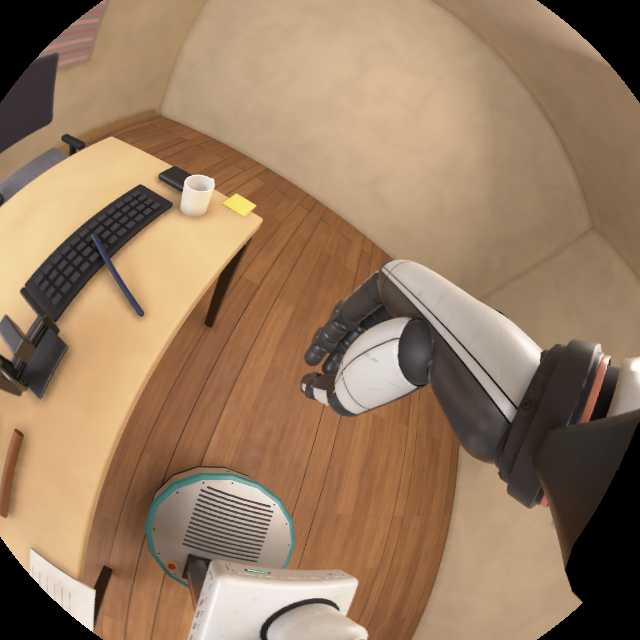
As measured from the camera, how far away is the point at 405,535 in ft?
3.917

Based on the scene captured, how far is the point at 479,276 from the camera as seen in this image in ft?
8.421

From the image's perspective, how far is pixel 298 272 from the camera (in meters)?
1.764

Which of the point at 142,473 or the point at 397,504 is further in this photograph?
the point at 397,504

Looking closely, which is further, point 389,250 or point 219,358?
point 389,250

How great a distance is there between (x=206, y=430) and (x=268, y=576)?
34.86 inches

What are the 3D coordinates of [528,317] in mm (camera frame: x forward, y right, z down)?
(1980, 2470, -30)

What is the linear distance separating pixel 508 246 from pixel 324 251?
2.286 meters

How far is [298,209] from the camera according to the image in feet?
7.061

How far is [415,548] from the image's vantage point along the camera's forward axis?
116.2cm

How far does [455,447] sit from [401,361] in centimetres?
271.2

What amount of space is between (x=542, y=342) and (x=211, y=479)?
3018mm

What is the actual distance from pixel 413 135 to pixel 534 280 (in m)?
2.281

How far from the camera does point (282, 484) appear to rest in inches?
40.29

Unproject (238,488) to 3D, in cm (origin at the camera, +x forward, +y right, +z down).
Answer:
(70.8, -32.0, 66.1)

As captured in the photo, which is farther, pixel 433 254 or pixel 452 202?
pixel 433 254

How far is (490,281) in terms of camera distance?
8.383ft

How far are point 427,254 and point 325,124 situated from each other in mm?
1910

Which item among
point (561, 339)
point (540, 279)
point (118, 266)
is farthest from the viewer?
point (540, 279)

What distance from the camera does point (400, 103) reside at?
1.392 meters

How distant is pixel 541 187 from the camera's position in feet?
4.590

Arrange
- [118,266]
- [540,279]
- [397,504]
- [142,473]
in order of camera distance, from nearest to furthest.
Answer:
[118,266], [142,473], [397,504], [540,279]

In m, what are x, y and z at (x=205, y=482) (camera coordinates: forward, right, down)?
(0.654, -0.432, 0.612)
